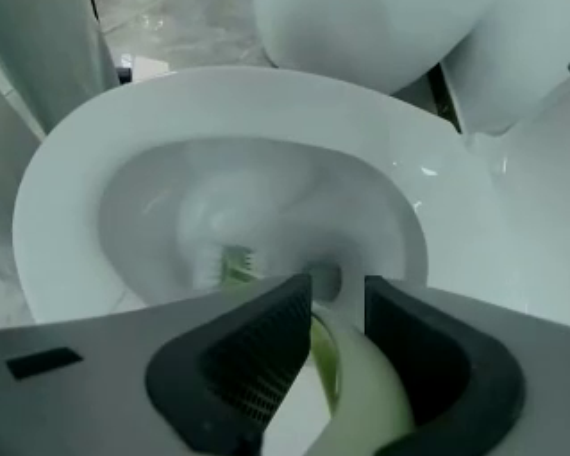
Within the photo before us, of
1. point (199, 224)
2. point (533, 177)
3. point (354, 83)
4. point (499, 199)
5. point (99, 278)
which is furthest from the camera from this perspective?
point (354, 83)

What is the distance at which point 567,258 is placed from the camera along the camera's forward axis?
0.195 metres

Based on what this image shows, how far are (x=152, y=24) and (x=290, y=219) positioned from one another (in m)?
0.956

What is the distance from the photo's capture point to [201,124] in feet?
0.799

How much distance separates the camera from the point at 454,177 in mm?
255

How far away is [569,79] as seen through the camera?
174mm

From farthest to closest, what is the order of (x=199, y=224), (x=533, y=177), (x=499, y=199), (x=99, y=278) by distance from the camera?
(x=199, y=224) > (x=499, y=199) > (x=533, y=177) > (x=99, y=278)

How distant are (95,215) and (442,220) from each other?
31.8 cm

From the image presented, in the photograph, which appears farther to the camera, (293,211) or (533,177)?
(293,211)

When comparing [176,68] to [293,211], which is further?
[176,68]

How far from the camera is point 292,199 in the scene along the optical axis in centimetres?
37.7

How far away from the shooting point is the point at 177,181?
0.326 metres

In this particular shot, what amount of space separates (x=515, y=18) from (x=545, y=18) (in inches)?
4.98

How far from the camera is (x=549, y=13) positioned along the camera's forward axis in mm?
344

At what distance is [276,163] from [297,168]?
0.088 feet

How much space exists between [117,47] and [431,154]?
40.53 inches

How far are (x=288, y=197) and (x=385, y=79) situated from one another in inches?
22.95

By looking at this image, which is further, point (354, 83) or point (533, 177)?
point (354, 83)

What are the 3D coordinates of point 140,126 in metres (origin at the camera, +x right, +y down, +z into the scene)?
(-0.134, -0.083, 0.225)

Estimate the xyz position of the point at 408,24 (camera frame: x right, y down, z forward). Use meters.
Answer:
(0.290, -0.484, 0.482)

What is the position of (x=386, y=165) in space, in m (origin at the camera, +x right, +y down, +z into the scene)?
(0.110, -0.065, 0.274)

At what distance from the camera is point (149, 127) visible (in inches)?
8.99

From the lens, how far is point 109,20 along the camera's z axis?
770mm
